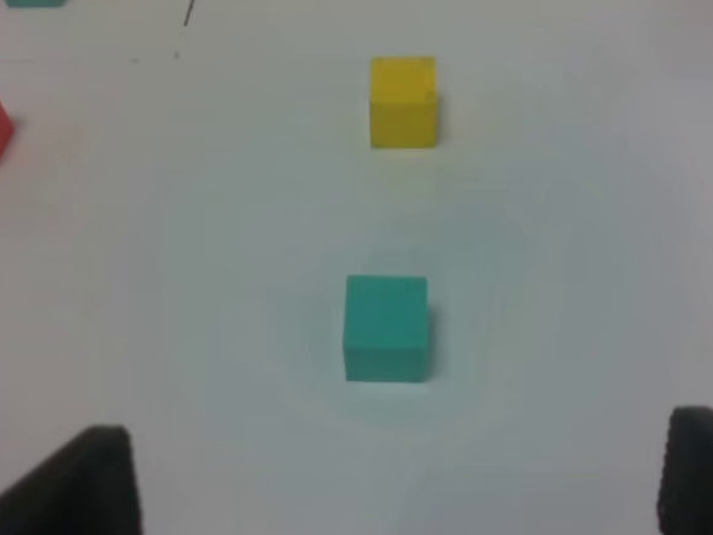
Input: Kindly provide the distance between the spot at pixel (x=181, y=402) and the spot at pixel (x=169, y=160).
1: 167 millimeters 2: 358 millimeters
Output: 1
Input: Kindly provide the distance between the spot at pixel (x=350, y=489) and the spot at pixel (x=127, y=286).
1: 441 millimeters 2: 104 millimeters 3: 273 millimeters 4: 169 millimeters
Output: 4
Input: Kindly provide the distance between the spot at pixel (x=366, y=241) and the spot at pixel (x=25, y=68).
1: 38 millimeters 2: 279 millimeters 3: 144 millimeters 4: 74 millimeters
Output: 2
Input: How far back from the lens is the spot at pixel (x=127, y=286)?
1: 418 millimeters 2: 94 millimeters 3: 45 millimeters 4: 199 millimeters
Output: 1
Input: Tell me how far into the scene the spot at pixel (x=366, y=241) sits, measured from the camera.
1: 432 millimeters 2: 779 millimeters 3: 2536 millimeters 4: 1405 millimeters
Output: 1
